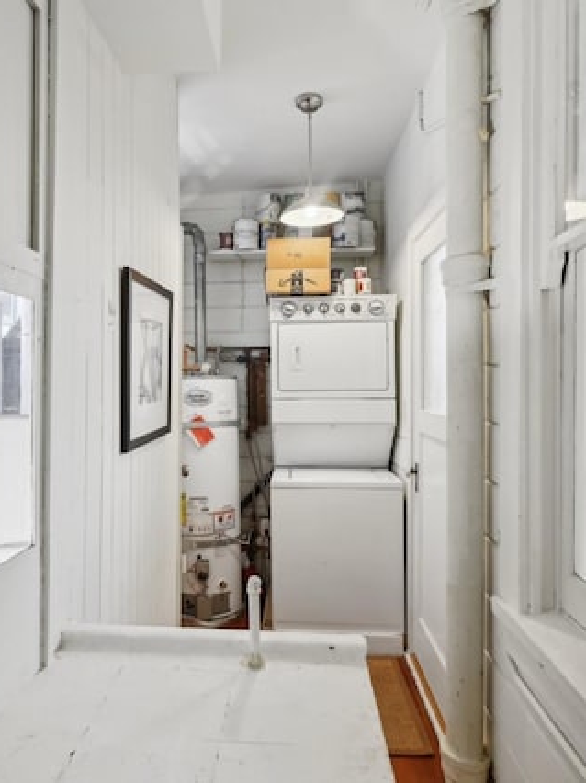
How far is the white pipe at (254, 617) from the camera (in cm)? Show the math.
Edge pixels: (254, 574), (255, 670)
Real size ≈ 18.4 cm
Size in pixels = √((255 - 254)² + (670 - 574)²) = 96 px
Focal length ≈ 550 px
Distance = focal length × real size / size in pixels = 550 × 18.4 / 96 = 105.4 cm
